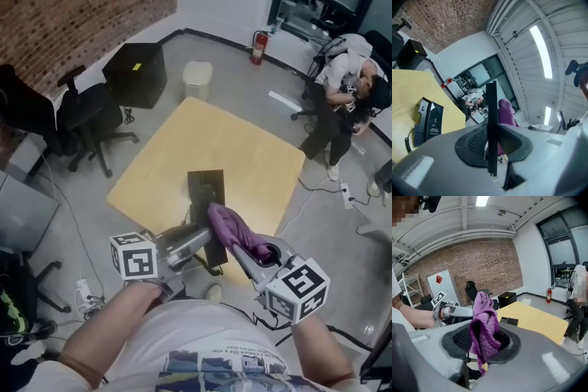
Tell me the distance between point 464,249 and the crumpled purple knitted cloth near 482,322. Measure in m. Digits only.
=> 2.09
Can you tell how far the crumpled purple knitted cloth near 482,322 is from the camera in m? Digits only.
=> 0.07
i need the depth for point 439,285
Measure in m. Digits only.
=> 0.91
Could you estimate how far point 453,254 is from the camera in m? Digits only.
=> 1.33
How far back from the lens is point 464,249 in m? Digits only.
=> 1.41
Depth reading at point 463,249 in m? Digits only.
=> 1.40
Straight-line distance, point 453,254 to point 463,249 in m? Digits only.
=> 0.35
